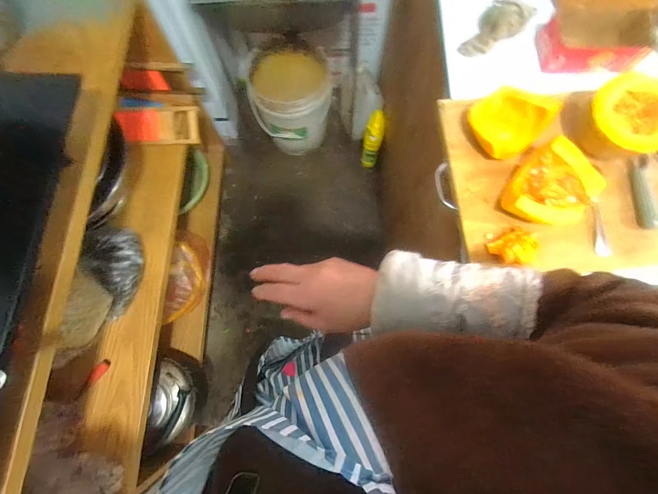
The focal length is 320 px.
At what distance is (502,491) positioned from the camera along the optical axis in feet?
0.40

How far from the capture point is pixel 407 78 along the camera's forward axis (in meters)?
1.04

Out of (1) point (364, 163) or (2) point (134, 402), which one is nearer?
(2) point (134, 402)

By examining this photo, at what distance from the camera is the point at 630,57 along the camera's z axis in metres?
0.55

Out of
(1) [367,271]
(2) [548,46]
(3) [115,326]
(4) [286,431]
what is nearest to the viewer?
(4) [286,431]

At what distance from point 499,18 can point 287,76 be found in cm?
90.2

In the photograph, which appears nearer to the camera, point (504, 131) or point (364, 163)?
point (504, 131)

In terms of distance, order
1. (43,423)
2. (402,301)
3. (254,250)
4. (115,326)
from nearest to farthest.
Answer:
1. (402,301)
2. (43,423)
3. (115,326)
4. (254,250)

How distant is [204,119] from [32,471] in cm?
105.0

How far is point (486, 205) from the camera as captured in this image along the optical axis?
19.57 inches

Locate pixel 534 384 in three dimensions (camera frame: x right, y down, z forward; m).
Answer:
(0.093, 0.063, 0.143)

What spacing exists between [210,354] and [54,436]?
60.2 centimetres

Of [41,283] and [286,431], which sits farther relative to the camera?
[41,283]

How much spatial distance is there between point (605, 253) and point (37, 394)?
34.14 inches

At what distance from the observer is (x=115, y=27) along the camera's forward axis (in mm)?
632

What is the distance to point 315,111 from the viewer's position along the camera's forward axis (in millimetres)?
1207

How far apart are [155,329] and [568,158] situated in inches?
35.94

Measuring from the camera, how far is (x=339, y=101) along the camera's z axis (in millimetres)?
1446

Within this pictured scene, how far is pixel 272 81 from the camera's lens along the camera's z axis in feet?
4.18

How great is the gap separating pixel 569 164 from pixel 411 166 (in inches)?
28.96

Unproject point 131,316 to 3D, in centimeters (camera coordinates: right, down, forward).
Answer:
(-49.2, 17.4, 78.8)

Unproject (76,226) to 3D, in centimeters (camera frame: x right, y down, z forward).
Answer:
(-43.0, -3.5, 53.8)

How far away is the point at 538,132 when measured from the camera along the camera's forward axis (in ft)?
1.62
